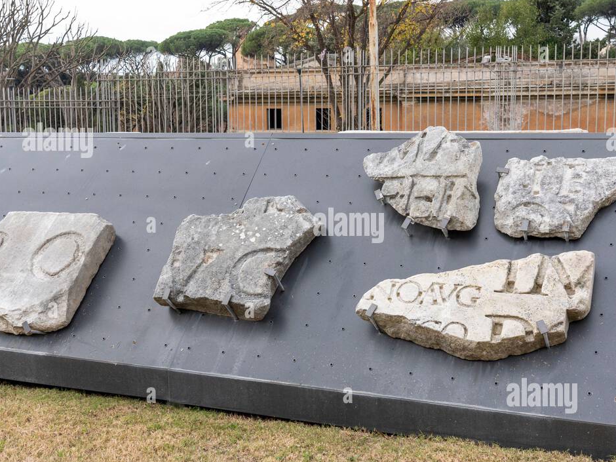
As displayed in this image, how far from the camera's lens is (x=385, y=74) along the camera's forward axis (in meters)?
15.7

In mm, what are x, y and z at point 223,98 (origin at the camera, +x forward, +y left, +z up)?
(15976, 1818, 2847)

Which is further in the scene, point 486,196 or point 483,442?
point 486,196

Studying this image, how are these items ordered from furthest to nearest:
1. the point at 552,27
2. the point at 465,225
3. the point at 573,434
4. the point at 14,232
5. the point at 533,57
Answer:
1. the point at 552,27
2. the point at 533,57
3. the point at 14,232
4. the point at 465,225
5. the point at 573,434

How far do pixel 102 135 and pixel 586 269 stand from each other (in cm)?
374

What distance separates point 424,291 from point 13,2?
2285cm

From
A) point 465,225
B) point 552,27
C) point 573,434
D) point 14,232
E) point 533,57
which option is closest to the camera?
point 573,434

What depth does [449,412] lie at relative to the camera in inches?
134

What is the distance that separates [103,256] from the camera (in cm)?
480

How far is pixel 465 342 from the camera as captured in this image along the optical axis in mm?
3449

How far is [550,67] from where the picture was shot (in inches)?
613

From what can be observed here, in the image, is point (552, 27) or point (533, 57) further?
point (552, 27)

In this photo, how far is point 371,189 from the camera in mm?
4438

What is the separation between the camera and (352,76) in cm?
1427

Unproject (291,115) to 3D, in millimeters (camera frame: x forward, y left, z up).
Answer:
(19058, 423, 2977)

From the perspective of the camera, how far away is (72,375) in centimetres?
439

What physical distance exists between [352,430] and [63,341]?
194 centimetres

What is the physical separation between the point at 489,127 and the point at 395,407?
12723 millimetres

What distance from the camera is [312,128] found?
1801 cm

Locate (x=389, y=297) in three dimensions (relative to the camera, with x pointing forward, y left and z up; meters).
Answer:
(3.75, -0.42, -0.34)

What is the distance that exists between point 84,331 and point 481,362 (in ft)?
7.92

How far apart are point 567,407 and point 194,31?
47.7 m

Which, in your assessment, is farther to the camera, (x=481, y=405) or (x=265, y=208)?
(x=265, y=208)
